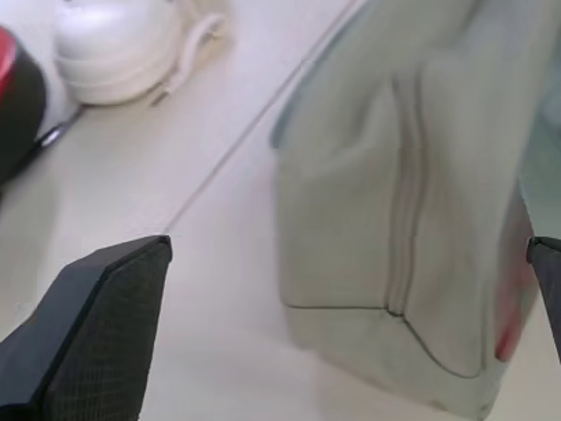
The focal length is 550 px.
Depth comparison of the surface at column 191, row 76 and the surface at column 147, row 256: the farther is the surface at column 191, row 76.
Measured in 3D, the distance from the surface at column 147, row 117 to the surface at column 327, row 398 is 25.3 cm.
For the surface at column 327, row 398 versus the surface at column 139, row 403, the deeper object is the surface at column 327, row 398.
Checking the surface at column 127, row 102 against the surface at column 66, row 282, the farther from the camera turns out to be the surface at column 127, row 102.
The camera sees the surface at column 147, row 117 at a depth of 40.4 cm.
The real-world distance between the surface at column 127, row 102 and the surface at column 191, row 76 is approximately 5.3 cm.
